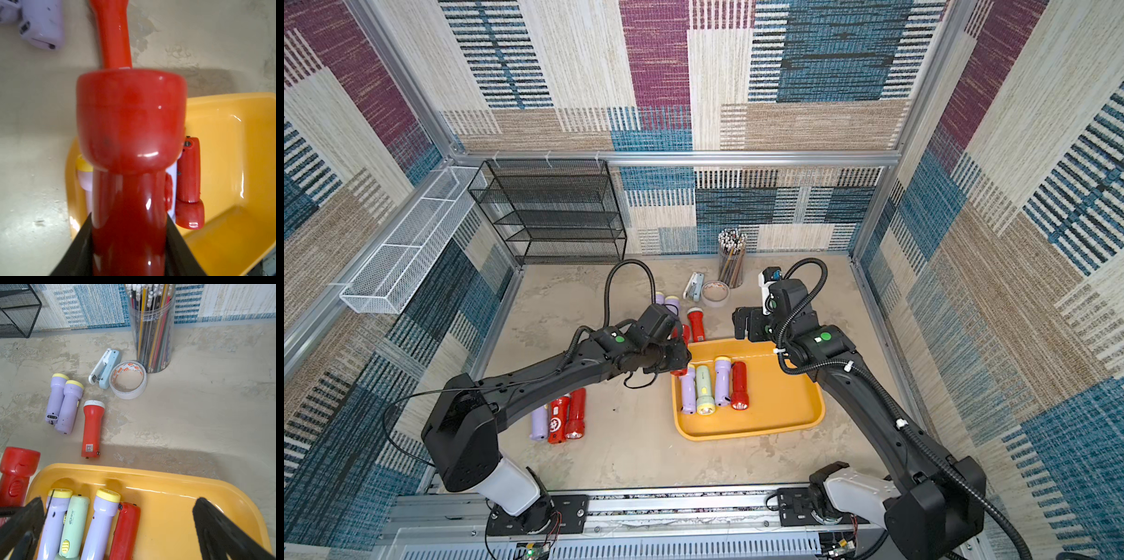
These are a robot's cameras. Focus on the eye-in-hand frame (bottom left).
sideways alignment to the red flashlight seen at x=92, y=429	left: 2.4 inches
end effector to the red flashlight seen at x=92, y=429 axial	9.1 inches
